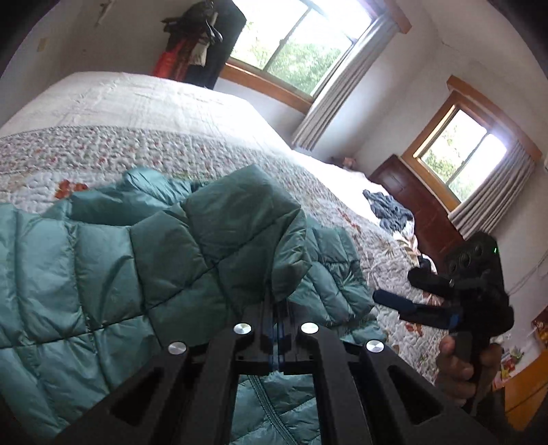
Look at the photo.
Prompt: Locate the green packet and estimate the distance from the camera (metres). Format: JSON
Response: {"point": null, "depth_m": null}

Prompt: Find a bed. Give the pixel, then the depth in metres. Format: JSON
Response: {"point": [144, 113], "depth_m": 0.39}

